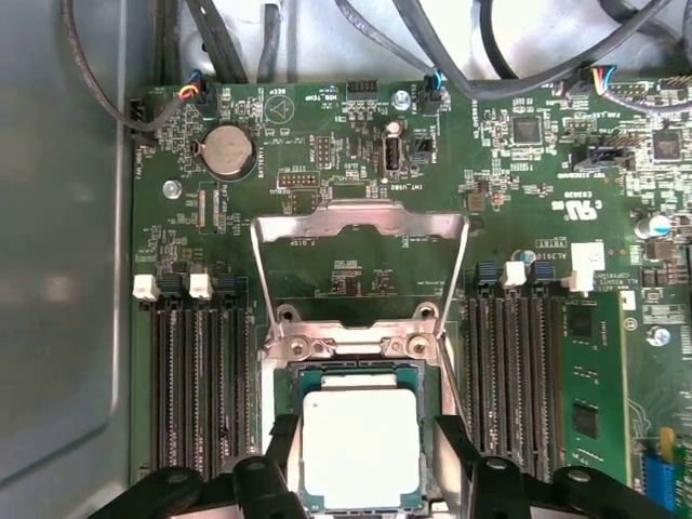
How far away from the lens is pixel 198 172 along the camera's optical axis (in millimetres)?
175

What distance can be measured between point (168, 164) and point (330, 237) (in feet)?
0.239

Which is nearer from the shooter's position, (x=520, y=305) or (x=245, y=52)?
(x=520, y=305)

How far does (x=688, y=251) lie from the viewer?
17.2cm

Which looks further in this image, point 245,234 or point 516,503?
point 245,234

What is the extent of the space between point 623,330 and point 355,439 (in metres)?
0.099

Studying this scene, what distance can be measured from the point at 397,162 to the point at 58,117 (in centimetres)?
11.4

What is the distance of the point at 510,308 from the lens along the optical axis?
167 millimetres

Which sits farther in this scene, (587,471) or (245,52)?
(245,52)

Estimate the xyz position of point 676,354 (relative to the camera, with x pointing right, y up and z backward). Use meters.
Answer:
(0.133, -0.036, -0.170)

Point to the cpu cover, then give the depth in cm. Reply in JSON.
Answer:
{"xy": [357, 222], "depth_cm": 17.3}

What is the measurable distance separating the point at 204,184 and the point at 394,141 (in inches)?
3.07

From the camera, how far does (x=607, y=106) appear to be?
0.177 m

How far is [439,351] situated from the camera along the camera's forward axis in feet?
0.547

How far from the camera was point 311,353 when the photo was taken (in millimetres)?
165

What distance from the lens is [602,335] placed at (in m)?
0.143

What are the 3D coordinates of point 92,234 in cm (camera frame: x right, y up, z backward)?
(-8.9, 1.1, -15.1)

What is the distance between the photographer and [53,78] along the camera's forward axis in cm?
13.2
